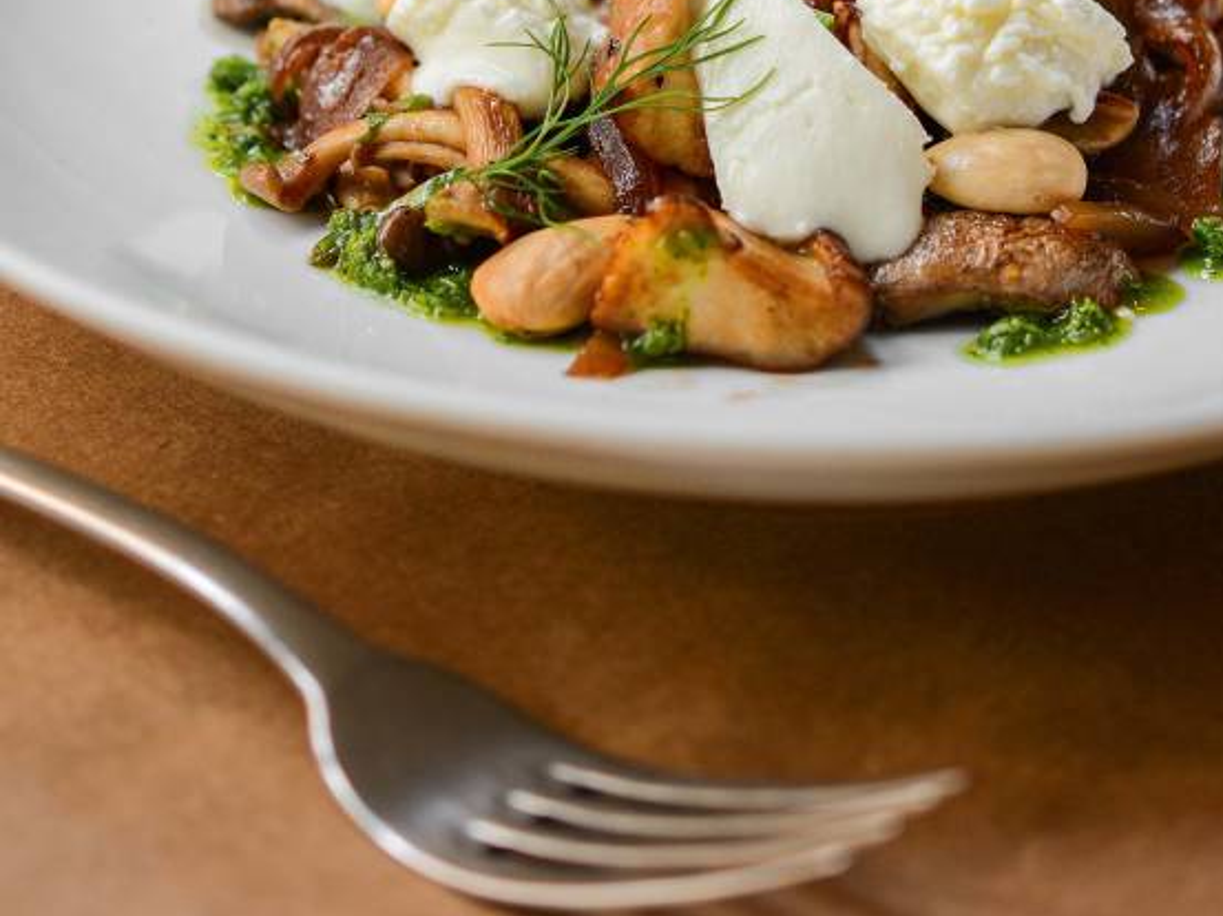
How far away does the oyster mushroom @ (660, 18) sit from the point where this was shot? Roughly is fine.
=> roughly 44 cm
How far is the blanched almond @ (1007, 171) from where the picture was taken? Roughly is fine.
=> roughly 43 cm
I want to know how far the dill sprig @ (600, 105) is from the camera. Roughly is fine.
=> roughly 44 cm
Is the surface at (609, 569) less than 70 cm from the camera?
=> yes
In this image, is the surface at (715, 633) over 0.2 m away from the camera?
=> yes
